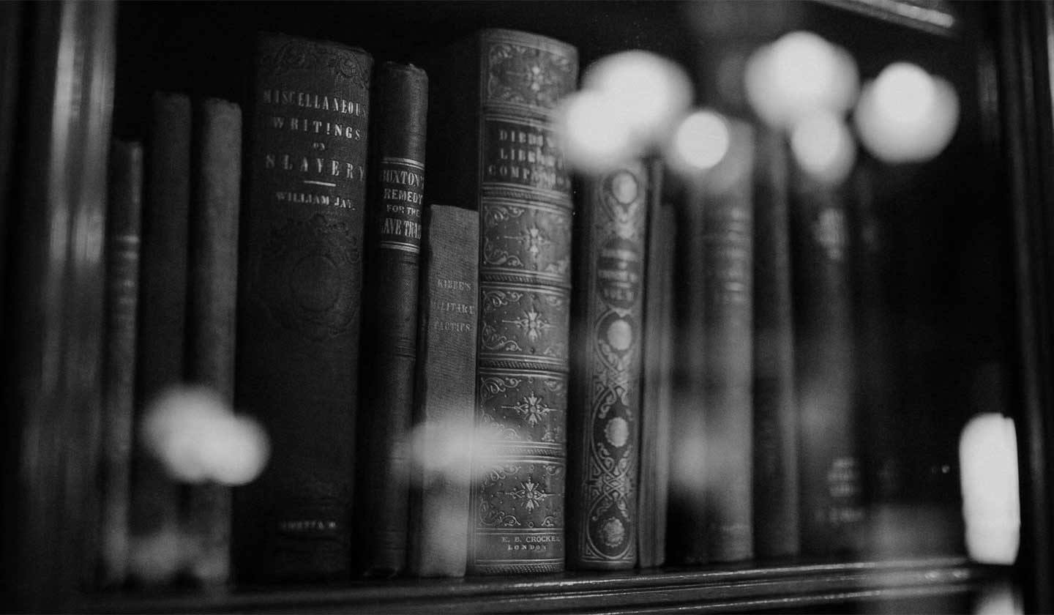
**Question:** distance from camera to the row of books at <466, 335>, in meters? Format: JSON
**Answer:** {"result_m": 0.636}

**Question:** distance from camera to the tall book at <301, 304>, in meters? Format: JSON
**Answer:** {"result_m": 0.601}

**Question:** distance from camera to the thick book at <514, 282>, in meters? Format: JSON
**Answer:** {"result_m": 0.652}

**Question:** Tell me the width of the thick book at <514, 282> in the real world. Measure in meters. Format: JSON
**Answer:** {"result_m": 0.037}

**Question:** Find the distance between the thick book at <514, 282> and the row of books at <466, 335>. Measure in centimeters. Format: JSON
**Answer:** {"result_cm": 3.3}

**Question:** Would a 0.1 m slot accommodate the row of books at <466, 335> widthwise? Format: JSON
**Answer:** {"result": false}

